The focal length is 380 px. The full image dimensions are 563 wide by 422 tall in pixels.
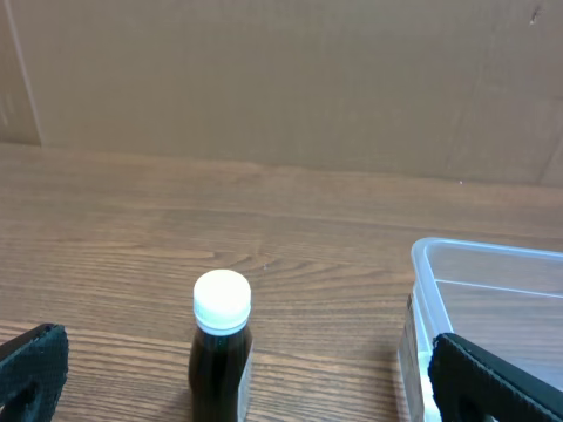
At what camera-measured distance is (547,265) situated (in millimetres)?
277

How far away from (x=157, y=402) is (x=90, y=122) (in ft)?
1.58

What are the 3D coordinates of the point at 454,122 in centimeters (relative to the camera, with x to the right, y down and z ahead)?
(24.9, -12.8, 57.3)

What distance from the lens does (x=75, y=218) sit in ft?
1.42

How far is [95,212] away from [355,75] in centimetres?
39.3

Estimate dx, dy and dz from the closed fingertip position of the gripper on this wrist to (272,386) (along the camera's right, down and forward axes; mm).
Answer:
(3, 91, 177)

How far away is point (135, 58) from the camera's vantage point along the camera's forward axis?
53.2cm

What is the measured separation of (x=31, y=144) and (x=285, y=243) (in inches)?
19.02

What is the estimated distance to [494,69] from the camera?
21.15 inches

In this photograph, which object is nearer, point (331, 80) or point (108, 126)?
point (331, 80)

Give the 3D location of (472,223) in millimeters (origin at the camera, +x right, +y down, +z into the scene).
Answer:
(240, 16, 503)

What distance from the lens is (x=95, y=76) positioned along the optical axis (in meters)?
0.55

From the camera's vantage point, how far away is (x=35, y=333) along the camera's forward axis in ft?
0.26

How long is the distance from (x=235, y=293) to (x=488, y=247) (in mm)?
189

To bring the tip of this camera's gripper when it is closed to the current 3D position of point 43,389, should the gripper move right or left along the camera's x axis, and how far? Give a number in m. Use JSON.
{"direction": "left", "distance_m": 0.044}

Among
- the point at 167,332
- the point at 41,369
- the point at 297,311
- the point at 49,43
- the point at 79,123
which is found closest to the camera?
the point at 41,369

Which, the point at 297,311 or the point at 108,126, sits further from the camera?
the point at 108,126

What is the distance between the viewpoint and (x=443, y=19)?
19.93 inches

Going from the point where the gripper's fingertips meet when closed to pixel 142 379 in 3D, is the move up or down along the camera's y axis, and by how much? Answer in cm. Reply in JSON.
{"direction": "down", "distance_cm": 8.7}

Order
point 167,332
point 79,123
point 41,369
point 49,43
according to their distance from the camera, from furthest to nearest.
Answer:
1. point 79,123
2. point 49,43
3. point 167,332
4. point 41,369

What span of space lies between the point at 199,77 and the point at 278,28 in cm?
13.0

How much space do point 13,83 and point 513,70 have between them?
0.72m

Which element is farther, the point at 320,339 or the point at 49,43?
the point at 49,43

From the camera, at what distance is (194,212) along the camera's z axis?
0.47 m

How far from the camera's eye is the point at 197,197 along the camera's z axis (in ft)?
1.64

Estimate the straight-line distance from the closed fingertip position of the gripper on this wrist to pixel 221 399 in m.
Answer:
0.12

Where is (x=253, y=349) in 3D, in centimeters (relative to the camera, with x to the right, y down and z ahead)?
(-2.2, 10.9, 29.8)
